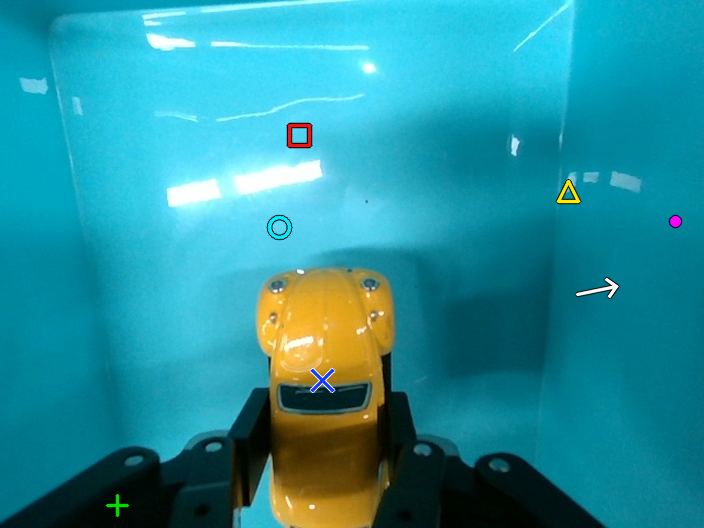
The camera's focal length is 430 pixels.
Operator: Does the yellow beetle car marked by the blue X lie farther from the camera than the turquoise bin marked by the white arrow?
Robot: No
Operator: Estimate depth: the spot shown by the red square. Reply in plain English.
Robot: Its depth is about 0.187 metres.
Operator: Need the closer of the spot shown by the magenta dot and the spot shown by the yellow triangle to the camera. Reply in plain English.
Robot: The spot shown by the magenta dot, I think.
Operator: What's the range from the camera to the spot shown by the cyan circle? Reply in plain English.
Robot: The depth is 0.197 metres.
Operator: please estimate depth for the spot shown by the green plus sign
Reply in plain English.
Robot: Estimated at 0.097 metres.
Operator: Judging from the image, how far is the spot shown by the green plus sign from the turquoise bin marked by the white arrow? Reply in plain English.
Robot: roughly 0.181 metres
